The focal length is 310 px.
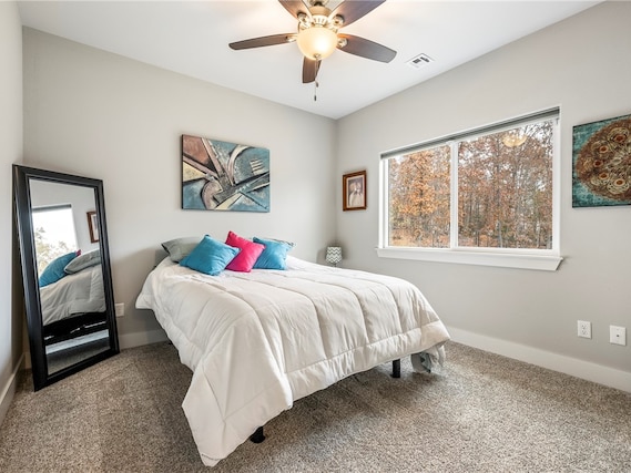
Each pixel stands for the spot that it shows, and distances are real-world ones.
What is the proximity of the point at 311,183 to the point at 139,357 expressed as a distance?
2.60 meters

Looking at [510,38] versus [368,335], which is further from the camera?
[510,38]

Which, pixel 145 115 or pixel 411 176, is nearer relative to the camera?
pixel 145 115

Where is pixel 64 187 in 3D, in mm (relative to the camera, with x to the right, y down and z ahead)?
(-1856, -362, 2282)

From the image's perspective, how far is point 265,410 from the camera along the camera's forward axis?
1291mm

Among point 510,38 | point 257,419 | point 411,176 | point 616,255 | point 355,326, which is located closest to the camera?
point 257,419

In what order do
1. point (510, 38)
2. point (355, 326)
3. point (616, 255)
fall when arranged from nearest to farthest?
point (355, 326), point (616, 255), point (510, 38)

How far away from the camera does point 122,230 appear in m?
2.69

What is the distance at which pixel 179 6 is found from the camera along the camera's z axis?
2.09 metres

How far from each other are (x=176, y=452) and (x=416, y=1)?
2.92 metres

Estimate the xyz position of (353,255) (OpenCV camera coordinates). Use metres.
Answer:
(0.48, 0.24, 3.94)

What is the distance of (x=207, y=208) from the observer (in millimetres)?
3131

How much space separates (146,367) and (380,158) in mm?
3072

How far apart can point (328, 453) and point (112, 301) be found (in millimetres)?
2143

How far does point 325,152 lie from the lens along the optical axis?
409 cm

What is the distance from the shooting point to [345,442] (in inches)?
58.1

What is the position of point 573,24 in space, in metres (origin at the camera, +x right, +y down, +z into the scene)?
(1.81, -1.49, 2.17)

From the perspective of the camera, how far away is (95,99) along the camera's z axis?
8.48 feet

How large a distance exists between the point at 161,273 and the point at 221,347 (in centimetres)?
142

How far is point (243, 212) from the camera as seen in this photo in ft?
11.1

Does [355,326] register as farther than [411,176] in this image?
No

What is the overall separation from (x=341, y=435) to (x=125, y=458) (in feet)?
3.21

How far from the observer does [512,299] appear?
2509 mm
